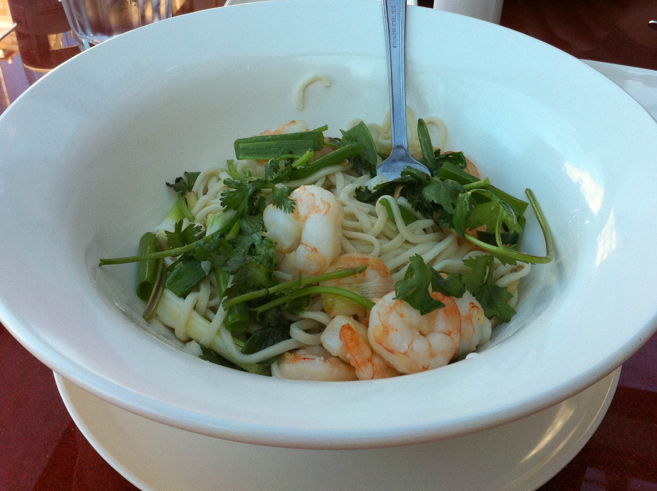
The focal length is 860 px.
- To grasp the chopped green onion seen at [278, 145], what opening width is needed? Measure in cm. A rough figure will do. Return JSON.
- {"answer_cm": 1}
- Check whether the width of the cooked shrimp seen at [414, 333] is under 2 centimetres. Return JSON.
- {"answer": false}
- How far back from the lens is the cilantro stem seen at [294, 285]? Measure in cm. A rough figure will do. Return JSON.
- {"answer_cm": 37}
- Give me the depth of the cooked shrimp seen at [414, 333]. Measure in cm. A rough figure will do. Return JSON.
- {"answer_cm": 34}
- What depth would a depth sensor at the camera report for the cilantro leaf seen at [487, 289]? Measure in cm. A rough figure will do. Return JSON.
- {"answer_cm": 37}
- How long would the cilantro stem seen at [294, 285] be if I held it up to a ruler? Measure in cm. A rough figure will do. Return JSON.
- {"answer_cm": 6}
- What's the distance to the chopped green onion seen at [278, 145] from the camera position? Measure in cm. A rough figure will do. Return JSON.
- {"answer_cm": 43}
